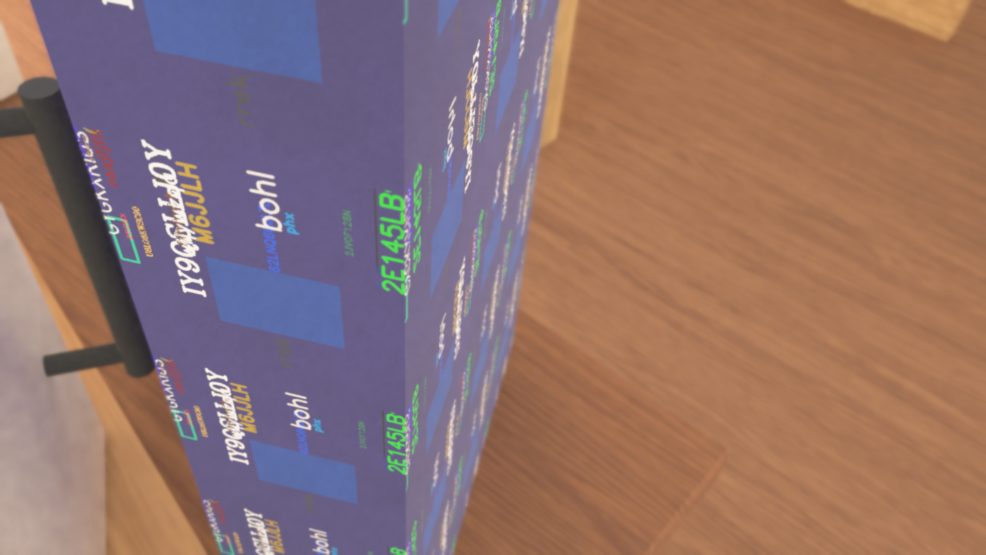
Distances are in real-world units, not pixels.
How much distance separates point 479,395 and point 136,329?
126 millimetres

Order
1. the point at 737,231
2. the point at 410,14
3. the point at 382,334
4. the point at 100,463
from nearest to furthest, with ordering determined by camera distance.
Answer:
the point at 410,14 → the point at 382,334 → the point at 100,463 → the point at 737,231

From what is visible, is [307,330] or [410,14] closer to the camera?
[410,14]

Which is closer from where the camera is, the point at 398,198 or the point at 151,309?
the point at 398,198

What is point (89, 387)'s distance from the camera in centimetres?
39.8

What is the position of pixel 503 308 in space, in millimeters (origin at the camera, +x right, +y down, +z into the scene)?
(4, 13, 343)

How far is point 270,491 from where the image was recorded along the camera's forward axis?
209 mm

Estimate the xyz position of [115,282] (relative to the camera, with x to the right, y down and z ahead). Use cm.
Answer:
(-12.5, 0.2, 27.8)

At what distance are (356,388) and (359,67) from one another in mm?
75

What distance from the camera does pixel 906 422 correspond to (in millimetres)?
1468

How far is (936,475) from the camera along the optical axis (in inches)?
54.96

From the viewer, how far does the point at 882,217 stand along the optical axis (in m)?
1.859

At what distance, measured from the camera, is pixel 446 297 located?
7.56 inches

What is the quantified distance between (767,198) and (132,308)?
175.7 cm

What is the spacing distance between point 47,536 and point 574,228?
1.536m

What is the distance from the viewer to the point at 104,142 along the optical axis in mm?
137

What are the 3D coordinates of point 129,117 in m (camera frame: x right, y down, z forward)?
(-0.057, -0.025, 0.132)

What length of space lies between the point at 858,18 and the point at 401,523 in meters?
2.688

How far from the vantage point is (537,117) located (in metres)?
0.311

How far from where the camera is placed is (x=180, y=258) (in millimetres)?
153

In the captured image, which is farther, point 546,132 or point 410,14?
point 546,132

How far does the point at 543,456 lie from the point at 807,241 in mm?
1543

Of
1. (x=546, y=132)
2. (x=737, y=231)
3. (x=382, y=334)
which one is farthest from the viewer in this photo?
(x=546, y=132)
